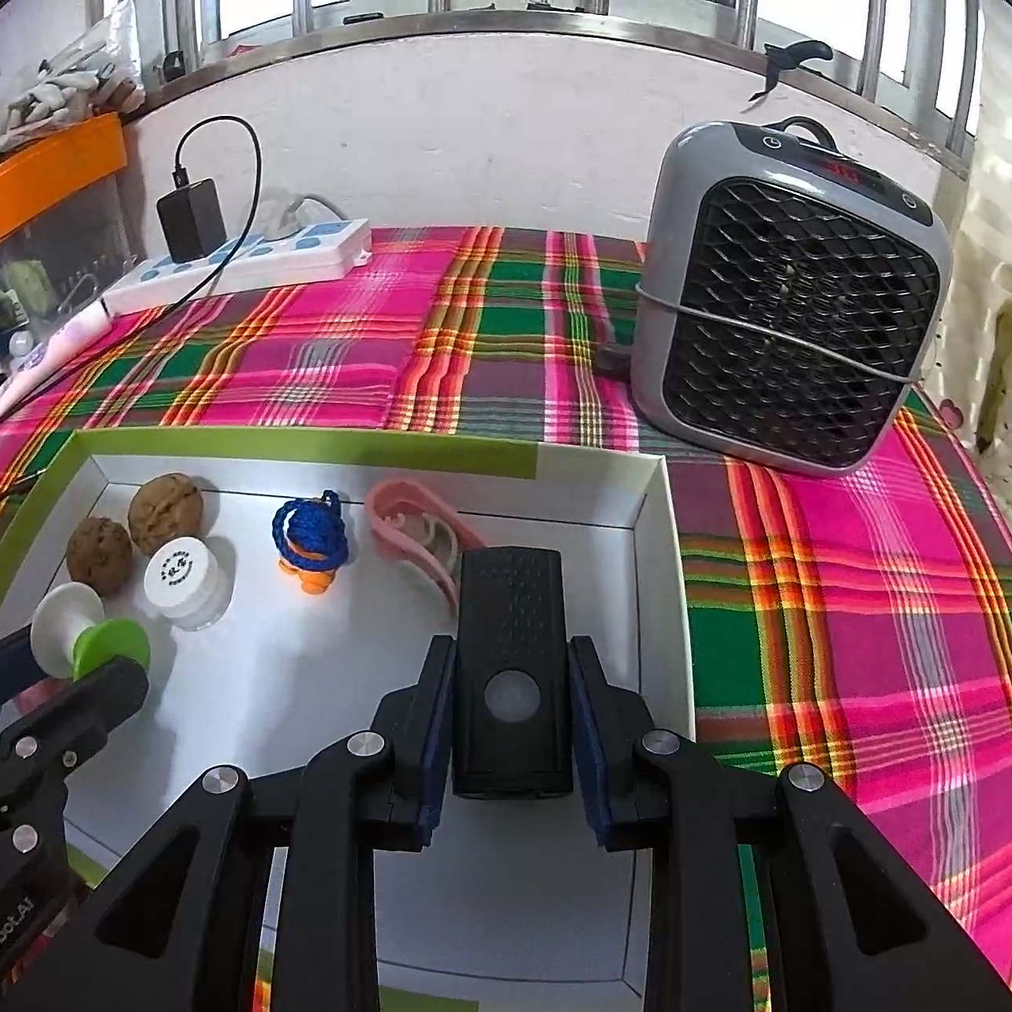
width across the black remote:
25 millimeters
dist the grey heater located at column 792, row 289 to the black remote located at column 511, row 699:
150 millimeters
